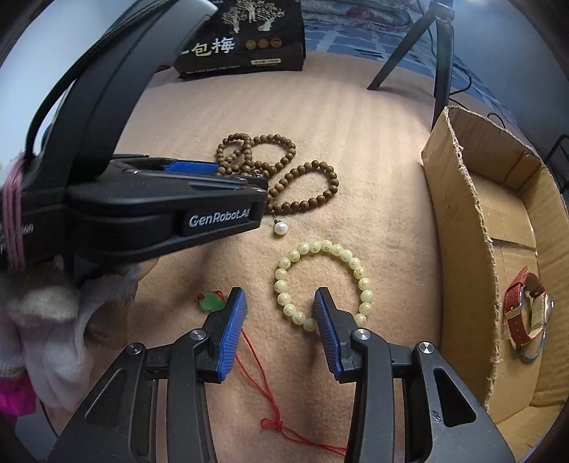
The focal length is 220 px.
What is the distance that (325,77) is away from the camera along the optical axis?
0.255m

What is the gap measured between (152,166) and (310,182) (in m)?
0.116

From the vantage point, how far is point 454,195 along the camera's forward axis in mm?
99

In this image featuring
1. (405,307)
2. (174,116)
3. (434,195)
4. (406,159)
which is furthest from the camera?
(174,116)

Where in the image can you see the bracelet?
[323, 285]

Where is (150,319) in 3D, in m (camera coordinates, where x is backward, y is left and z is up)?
(-0.128, 0.091, -0.058)

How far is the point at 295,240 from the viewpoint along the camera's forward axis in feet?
0.477

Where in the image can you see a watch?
[526, 313]

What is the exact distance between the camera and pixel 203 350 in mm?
70

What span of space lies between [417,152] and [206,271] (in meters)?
0.218

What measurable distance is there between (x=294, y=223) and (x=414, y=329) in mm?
108

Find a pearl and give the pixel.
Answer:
(280, 229)

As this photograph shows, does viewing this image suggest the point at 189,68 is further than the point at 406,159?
Yes

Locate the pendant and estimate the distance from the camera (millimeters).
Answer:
(211,303), 128 millimeters

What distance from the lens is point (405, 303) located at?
11.7 cm

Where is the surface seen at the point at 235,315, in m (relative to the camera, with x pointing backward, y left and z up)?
(-0.096, 0.020, -0.037)

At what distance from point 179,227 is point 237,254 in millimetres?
80

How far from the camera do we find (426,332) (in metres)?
0.106

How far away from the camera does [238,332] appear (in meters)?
0.095

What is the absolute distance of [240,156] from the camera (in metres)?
0.185

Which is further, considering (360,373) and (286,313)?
(286,313)

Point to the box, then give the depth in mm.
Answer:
[462, 221], 90 mm
